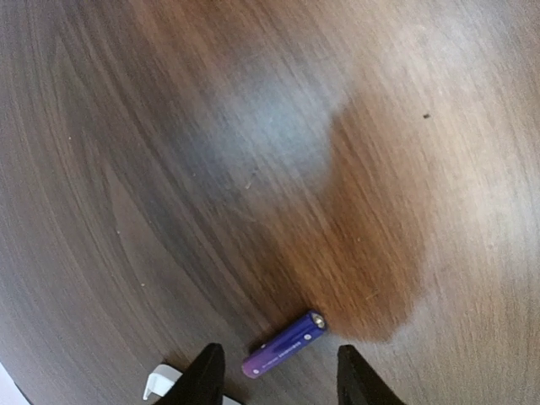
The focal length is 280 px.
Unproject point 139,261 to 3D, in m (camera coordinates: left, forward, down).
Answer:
(0.062, 0.117, 0.023)

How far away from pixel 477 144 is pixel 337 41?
0.059 meters

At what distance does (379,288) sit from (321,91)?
73 millimetres

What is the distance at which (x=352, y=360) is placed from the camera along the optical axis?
0.256 feet

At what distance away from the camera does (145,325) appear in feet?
0.416

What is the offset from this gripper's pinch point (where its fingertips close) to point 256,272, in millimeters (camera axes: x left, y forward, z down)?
(9, 13, -29)

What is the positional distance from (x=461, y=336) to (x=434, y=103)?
0.314ft

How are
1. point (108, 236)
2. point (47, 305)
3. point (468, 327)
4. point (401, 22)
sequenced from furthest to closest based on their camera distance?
1. point (47, 305)
2. point (108, 236)
3. point (468, 327)
4. point (401, 22)

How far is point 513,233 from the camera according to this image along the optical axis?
84 millimetres

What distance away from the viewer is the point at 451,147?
8.2cm

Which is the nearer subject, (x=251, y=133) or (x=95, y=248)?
(x=251, y=133)

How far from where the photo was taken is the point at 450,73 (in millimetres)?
76

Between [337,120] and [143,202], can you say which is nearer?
[337,120]

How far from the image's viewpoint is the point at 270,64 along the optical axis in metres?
0.087

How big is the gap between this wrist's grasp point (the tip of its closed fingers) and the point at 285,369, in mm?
31

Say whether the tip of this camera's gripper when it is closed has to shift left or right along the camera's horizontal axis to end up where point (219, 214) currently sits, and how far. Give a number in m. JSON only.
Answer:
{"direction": "left", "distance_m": 0.022}

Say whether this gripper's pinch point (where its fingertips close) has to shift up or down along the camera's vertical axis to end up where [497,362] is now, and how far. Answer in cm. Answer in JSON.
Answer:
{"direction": "down", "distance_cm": 2.1}

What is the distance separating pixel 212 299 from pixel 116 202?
6.0 cm

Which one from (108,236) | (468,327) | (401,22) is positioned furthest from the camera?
(108,236)

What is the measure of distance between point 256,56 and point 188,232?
7.0 cm

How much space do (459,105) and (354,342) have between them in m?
0.099

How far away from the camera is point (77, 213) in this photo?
0.119 meters

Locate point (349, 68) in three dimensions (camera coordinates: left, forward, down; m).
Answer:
(-0.024, 0.083, -0.046)

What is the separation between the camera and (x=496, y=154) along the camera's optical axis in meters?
0.079

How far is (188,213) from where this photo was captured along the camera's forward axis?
0.106 meters

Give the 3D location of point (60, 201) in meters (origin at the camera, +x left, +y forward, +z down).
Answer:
(0.115, 0.120, -0.005)

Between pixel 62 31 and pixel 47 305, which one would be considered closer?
pixel 62 31
